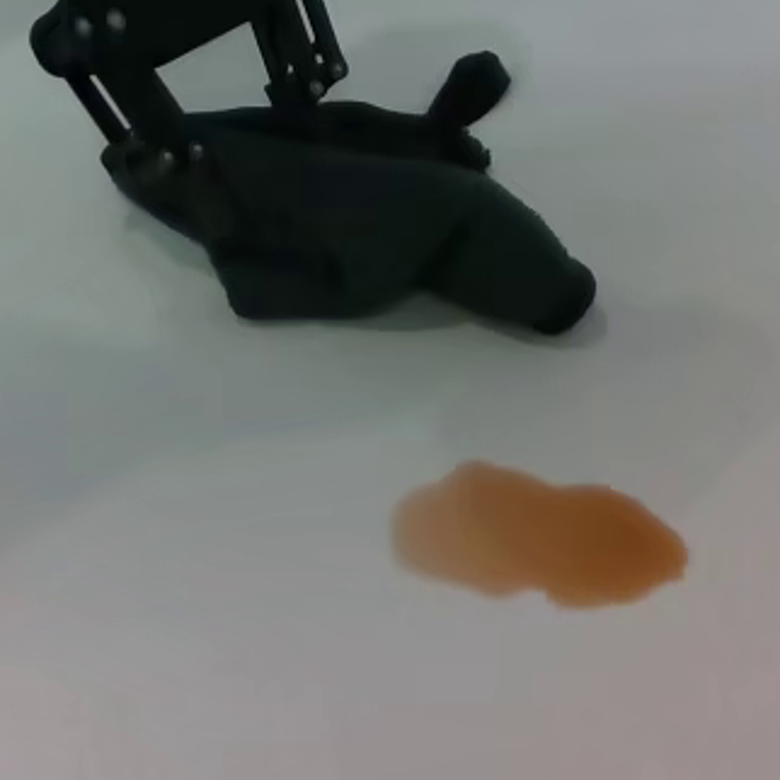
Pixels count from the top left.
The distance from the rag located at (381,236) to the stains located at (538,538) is 3 inches.
